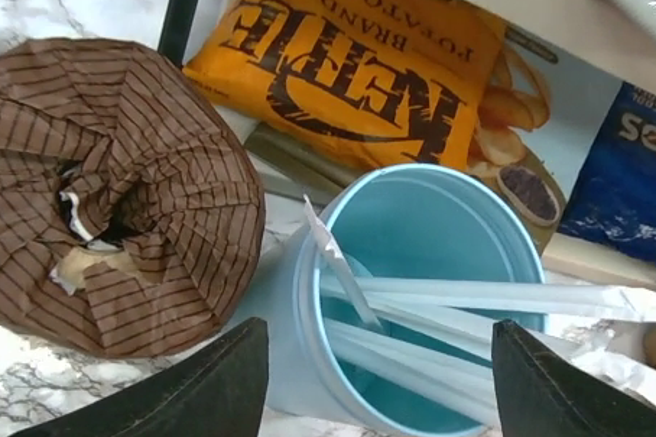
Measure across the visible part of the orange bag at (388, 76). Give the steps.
Physical span ≈ 15.0 cm
Endpoints: (238, 0), (475, 120)
Span in pixels = √((475 − 238)² + (120 − 0)²) = 266 px
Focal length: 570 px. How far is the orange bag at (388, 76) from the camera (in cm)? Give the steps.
Depth = focal length × physical span ÷ span in pixels = 570 × 15.0 ÷ 266 = 32.1 cm
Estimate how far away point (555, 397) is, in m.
0.093
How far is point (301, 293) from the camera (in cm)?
20.1
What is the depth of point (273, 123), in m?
0.311
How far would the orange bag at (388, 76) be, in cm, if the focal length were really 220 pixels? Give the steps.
Depth = focal length × physical span ÷ span in pixels = 220 × 15.0 ÷ 266 = 12.4 cm
